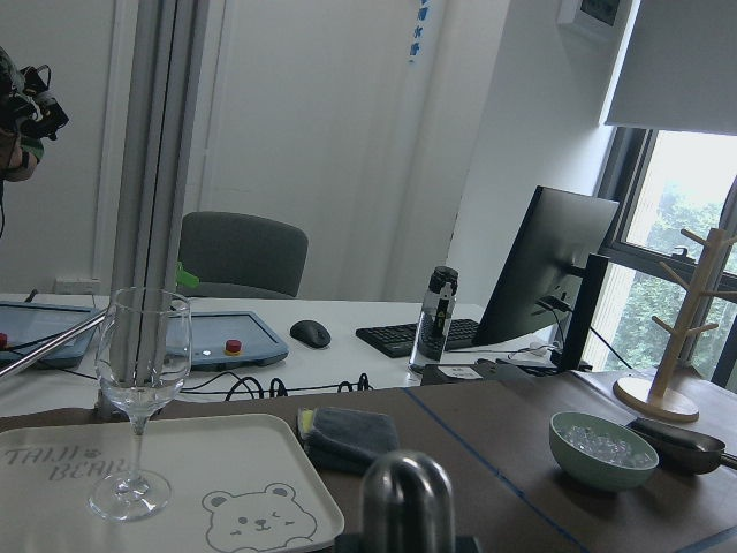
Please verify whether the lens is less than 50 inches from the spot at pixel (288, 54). nope
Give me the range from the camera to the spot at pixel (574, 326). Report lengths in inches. ~45.1 inches
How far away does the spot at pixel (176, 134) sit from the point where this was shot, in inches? ~21.8 inches
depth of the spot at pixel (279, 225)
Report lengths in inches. ~76.7 inches
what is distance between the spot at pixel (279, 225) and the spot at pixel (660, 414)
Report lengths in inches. ~54.2 inches
